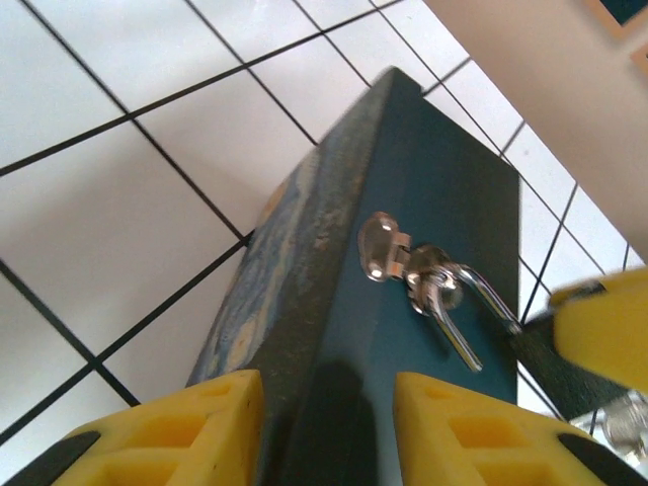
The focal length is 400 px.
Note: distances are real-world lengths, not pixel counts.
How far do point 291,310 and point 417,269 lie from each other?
0.130 ft

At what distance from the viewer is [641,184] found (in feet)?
1.606

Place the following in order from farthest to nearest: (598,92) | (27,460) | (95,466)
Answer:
(598,92) → (27,460) → (95,466)

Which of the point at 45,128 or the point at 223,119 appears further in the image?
the point at 223,119

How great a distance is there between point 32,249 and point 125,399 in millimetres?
82

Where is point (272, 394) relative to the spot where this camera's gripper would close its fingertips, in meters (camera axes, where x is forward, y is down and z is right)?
(0.004, 0.002, -0.014)

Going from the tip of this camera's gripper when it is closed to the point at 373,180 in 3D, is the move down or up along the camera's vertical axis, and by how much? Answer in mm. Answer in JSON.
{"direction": "up", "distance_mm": 54}

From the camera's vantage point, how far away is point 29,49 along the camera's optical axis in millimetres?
221

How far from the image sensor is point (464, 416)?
0.230ft

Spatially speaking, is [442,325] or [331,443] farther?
[442,325]

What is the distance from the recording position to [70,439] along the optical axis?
0.061 metres

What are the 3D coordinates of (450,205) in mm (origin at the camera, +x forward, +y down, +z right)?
(143, -14, 46)

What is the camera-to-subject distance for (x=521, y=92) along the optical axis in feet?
1.629

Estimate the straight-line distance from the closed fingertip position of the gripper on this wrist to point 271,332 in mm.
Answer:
33

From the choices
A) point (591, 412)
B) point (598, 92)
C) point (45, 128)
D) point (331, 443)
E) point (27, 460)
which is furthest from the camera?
point (598, 92)

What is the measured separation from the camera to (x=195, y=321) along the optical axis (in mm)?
210

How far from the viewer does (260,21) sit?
32.1 cm

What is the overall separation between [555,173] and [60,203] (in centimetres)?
49.2

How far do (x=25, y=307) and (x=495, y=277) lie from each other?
198 millimetres

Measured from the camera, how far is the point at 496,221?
15.7 centimetres

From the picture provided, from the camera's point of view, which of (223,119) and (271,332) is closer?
(271,332)

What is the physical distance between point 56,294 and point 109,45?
160mm

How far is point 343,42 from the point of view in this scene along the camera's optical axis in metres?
0.365

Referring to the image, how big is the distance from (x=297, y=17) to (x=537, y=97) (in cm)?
32.5

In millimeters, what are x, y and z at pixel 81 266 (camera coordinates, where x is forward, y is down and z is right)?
(193, 10, -117)

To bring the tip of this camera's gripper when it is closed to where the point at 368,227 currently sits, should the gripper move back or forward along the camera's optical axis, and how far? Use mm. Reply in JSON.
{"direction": "forward", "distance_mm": 18}

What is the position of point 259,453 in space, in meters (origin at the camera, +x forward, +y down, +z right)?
(0.089, 0.046, -0.014)
